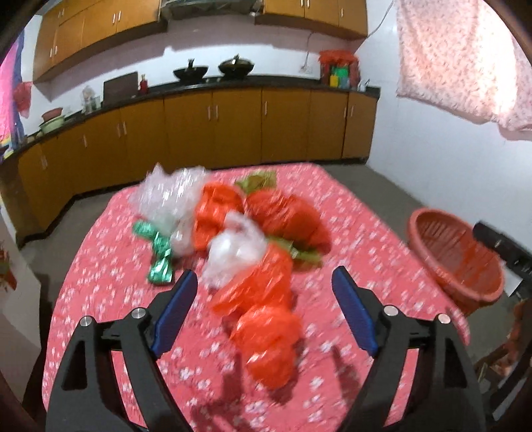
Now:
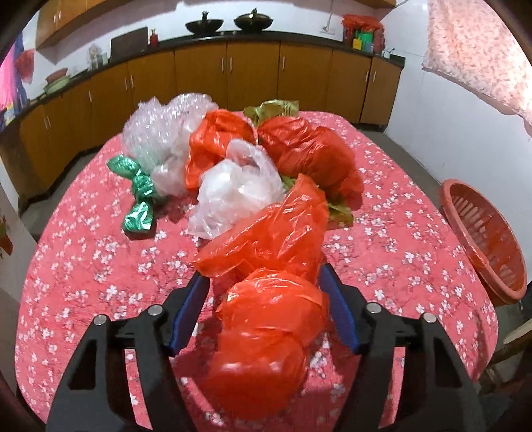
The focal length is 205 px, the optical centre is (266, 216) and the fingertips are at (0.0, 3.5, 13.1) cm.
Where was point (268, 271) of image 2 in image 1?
[258, 307]
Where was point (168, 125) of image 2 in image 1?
[175, 196]
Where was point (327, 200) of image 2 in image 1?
[299, 252]
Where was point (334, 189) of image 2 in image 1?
[306, 242]
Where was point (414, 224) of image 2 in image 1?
[377, 259]
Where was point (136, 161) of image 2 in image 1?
[153, 225]
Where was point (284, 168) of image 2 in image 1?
[267, 231]
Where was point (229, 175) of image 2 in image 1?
[228, 244]
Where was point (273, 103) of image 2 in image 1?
[257, 175]
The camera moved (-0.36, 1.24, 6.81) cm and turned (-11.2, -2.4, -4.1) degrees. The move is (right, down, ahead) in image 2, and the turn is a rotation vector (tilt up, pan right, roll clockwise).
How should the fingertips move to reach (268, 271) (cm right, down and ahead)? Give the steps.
In image 1: (258, 307)
Lens distortion: too large to triangulate
Depth ≈ 9.3 cm
Right of the camera = (x - centre x) × depth / focal length = (268 - 266) × 9.3 / 205 = 0.1 cm
Down from the camera = (y - centre y) × depth / focal length = (271 - 216) × 9.3 / 205 = 2.5 cm
From the fingertips = (right, down, depth) - fingertips = (0.1, 2.5, 9.3) - (0.0, 3.5, 13.1) = (0.1, -1.0, -3.8) cm
Would closing now pinch that exact spot? no
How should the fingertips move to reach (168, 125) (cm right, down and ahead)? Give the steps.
In image 1: (175, 196)
Lens distortion: too large to triangulate
Depth ≈ 17.0 cm
Right of the camera ≈ -9.6 cm
Down from the camera ≈ -8.9 cm
From the fingertips = (right, down, depth) - fingertips = (-9.6, -8.9, 17.0) - (0.0, 3.5, 13.1) = (-9.6, -12.4, 3.9) cm
Would closing now pinch that exact spot? no
